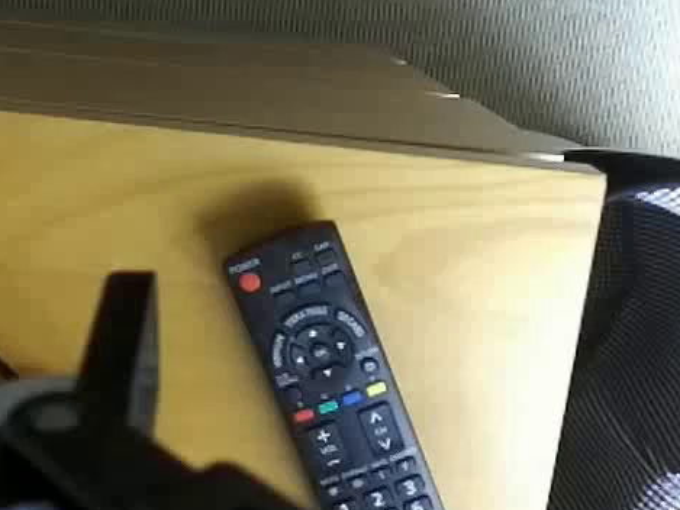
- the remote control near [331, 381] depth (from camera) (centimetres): 44.7
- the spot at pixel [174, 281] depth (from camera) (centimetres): 45.2
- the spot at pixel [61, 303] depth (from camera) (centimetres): 45.1
